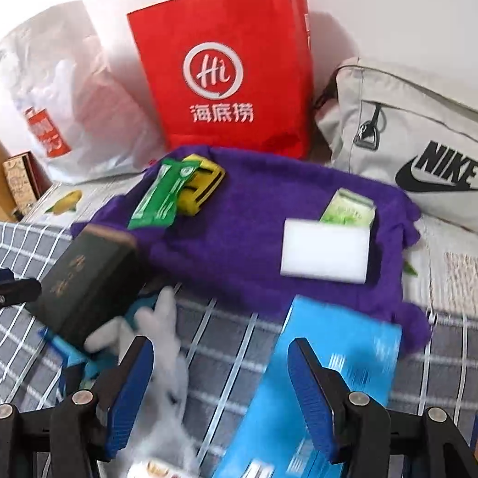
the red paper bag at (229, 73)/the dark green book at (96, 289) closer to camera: dark green book
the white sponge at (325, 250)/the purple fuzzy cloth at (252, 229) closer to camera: white sponge
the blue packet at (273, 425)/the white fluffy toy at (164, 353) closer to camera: blue packet
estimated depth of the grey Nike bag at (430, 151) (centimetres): 24.6
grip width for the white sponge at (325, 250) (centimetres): 5.0
